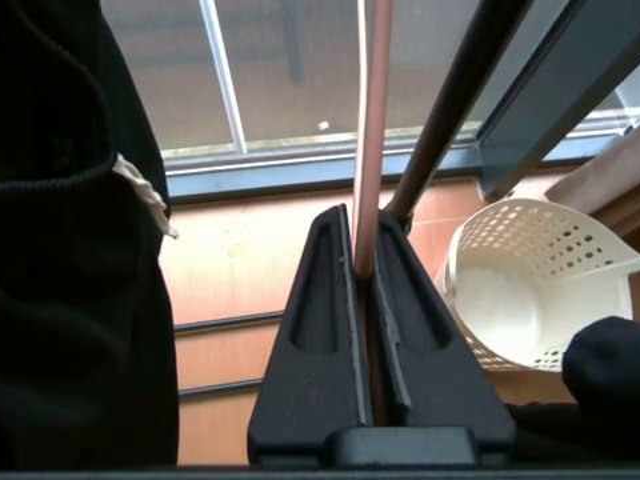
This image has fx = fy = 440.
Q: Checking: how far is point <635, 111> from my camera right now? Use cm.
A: 129.3
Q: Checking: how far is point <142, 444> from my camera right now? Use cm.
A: 38.1
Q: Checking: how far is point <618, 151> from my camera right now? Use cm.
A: 99.5
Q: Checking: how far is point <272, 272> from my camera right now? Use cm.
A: 120.2
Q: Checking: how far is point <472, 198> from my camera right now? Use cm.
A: 132.9
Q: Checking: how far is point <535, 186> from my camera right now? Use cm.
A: 136.6
